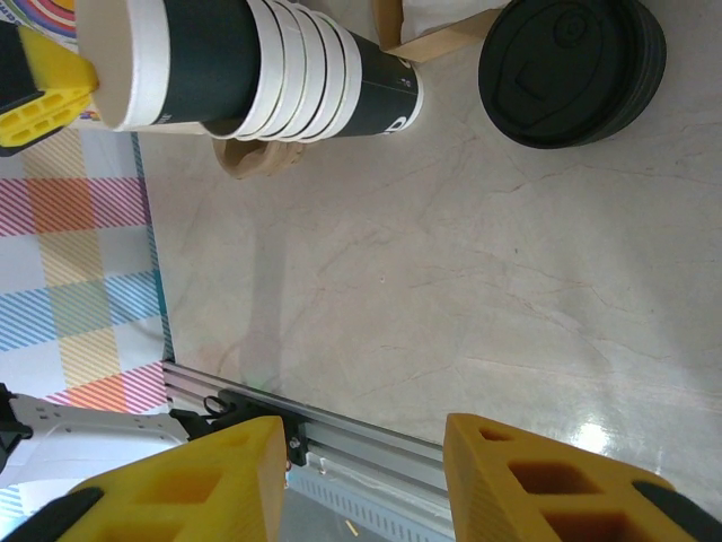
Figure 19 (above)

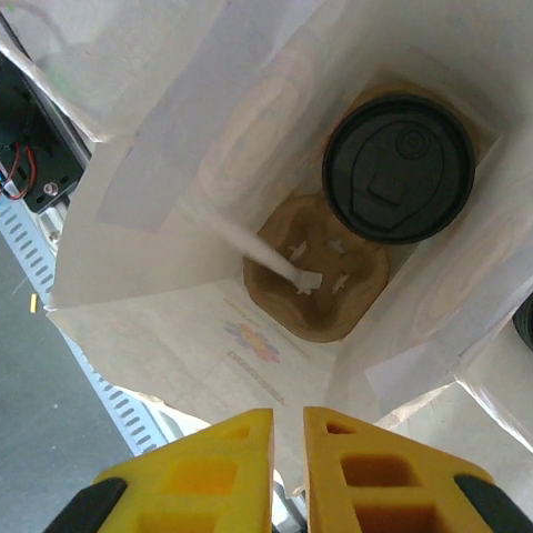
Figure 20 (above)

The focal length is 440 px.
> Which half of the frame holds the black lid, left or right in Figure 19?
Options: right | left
right
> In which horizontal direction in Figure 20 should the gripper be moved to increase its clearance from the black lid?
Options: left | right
left
